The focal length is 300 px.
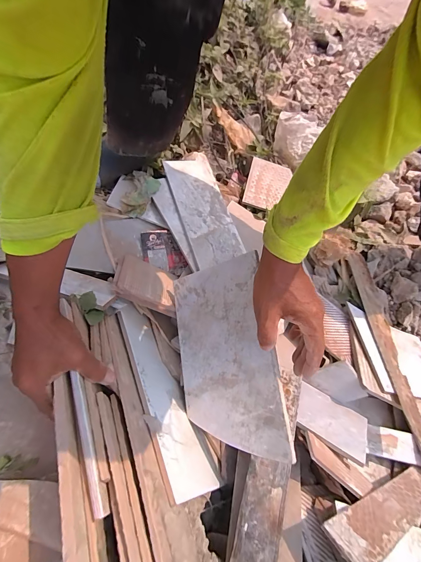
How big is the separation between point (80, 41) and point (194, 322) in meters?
0.353

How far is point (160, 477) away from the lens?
330 mm

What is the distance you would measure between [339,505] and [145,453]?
0.857 ft

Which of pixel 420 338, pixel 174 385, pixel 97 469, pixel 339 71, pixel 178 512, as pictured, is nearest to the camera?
pixel 97 469

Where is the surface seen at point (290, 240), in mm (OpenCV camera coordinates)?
(84, -43, 314)

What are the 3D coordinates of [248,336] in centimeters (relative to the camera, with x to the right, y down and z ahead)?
(5.2, 7.5, 39.8)

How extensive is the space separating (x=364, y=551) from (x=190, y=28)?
0.640 metres

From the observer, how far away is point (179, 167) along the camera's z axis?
26.05 inches

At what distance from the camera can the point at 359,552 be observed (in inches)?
12.55

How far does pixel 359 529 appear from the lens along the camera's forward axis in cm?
34.5

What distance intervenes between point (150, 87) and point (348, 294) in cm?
54.0

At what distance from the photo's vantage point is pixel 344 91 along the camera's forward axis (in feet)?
3.591

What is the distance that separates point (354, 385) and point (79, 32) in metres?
0.559

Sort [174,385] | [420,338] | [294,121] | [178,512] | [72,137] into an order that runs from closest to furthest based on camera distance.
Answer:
[72,137], [178,512], [174,385], [420,338], [294,121]

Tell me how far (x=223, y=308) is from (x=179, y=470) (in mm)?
211

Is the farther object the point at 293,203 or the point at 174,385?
the point at 174,385

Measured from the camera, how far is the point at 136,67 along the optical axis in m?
0.404

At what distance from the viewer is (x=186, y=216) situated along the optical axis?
603 millimetres

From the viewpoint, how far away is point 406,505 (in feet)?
1.314

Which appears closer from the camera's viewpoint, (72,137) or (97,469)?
(72,137)

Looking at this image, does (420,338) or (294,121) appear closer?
(420,338)

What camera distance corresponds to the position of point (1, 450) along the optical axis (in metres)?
0.383

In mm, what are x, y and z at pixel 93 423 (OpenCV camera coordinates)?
(-130, 158, 327)
